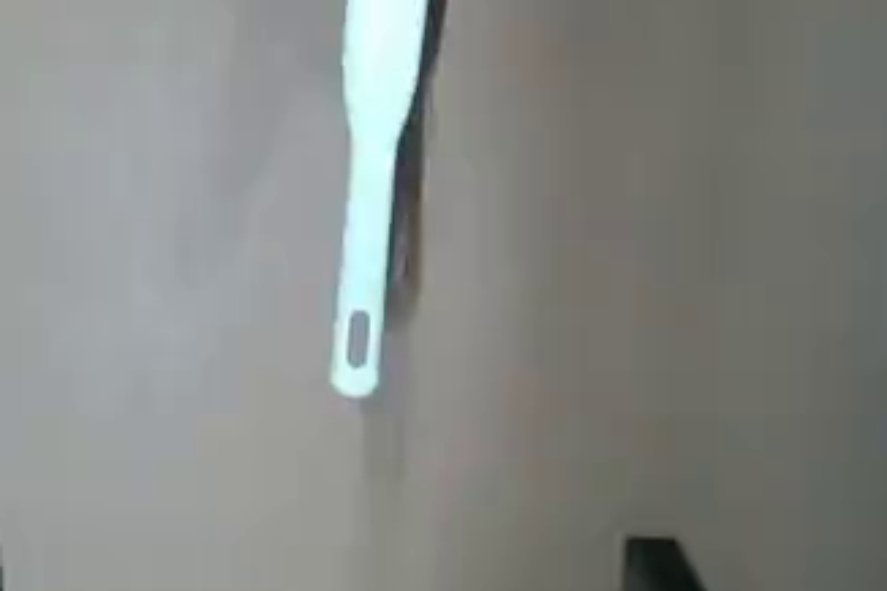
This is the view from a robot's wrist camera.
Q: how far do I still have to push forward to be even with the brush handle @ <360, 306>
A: 0.368 metres
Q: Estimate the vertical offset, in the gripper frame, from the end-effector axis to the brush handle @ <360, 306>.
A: down by 0.043 metres
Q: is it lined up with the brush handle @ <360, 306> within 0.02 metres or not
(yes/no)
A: no
